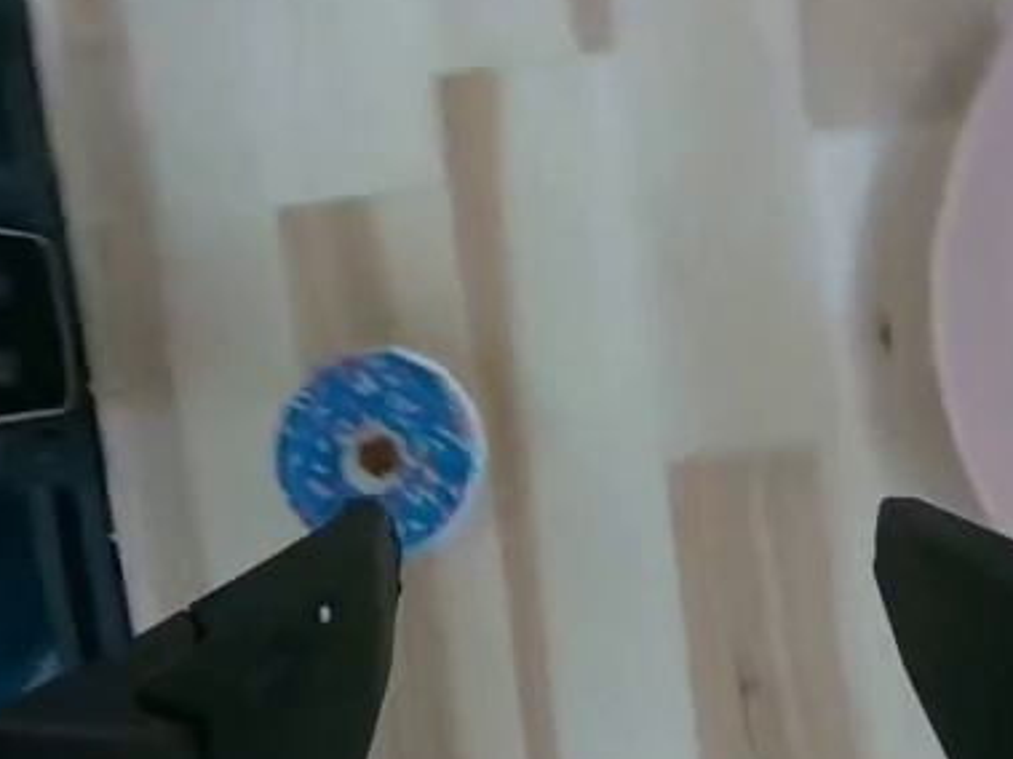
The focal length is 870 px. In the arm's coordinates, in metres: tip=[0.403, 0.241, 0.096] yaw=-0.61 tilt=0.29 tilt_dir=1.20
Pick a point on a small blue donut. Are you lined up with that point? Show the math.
Small blue donut: pixel (380, 452)
Going straight down, the gripper lands at: (636, 428)
Offset right in the image ≈ -0.058 m
Offset up in the image ≈ -0.004 m
Image right, in the arm's axes = (cos(yaw), sin(yaw)) = (cos(-0.61), sin(-0.61)) = (0.820, -0.573)
Image up, in the arm's axes = (-sin(yaw), cos(yaw)) = (0.573, 0.820)
Move = offset right × image right + offset up × image up = -0.058 × (0.820, -0.573) + (-0.004) × (0.573, 0.820) = (-0.050, 0.030) m
Target = tip + move = (0.403, 0.241) + (-0.050, 0.030) = (0.353, 0.271) m
Length of the move = √((-0.050)² + 0.030²) = 0.058 m
Lined up (within 0.02 m)? 0.058 ≥ 0.02, so no
